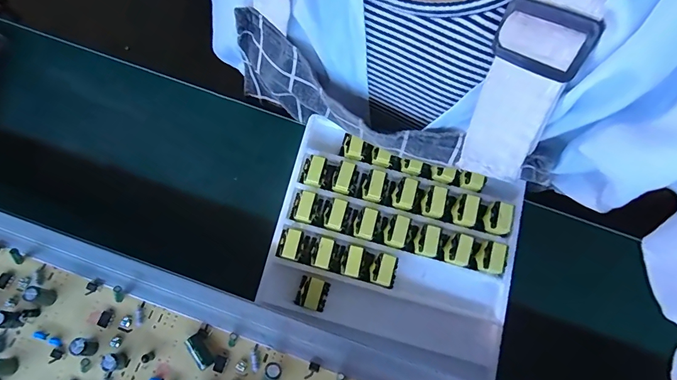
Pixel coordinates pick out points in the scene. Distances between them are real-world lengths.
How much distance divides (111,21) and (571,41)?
125.7 cm

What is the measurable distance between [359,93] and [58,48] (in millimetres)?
290

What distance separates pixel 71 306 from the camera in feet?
0.764

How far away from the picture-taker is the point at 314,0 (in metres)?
0.217

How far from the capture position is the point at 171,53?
4.170ft

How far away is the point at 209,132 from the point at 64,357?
0.203 m

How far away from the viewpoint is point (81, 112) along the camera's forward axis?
0.340 meters

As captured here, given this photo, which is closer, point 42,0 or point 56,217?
point 56,217

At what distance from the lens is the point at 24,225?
0.807ft

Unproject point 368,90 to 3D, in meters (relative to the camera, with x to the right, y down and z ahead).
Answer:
(0.018, -0.064, 0.258)

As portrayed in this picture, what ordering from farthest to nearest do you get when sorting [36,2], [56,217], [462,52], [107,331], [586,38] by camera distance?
1. [36,2]
2. [56,217]
3. [107,331]
4. [462,52]
5. [586,38]

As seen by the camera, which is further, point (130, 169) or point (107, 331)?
point (130, 169)

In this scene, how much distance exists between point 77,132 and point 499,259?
374mm

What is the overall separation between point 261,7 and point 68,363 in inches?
9.86

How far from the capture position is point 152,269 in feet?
0.819

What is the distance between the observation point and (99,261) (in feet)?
0.811

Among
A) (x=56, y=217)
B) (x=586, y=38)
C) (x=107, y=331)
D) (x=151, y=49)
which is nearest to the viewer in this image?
(x=586, y=38)

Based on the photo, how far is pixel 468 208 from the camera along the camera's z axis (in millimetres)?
313

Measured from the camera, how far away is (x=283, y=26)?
0.799 feet

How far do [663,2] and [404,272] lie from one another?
22.2cm

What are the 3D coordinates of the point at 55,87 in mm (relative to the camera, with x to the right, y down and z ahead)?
(-263, -95, 338)

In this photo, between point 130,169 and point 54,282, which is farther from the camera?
point 130,169

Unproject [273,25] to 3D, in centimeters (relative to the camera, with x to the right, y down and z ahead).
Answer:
(-4.3, -10.5, 24.9)
